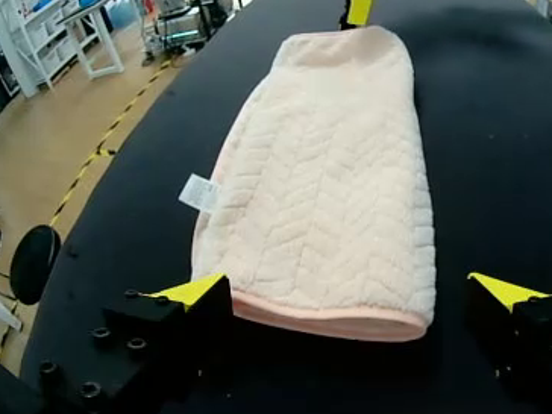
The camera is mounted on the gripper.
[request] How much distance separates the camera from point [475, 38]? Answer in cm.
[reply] 37.3
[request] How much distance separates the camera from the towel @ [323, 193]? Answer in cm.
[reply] 23.3
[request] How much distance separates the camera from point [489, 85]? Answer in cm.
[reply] 30.4
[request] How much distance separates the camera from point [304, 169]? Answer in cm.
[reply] 25.2
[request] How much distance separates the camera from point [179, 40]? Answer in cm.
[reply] 216.5
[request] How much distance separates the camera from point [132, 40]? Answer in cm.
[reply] 288.5
